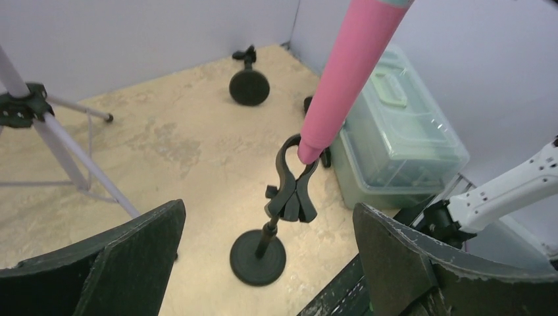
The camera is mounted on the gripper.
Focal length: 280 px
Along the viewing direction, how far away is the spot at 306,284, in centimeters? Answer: 54.9
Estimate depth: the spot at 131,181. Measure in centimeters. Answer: 60.2
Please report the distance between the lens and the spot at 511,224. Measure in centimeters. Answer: 73.6
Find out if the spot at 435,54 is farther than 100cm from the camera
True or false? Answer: false
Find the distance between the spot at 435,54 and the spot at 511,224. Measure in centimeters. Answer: 48.7
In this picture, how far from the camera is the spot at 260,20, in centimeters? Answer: 92.4
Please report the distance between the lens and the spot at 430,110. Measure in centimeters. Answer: 60.9
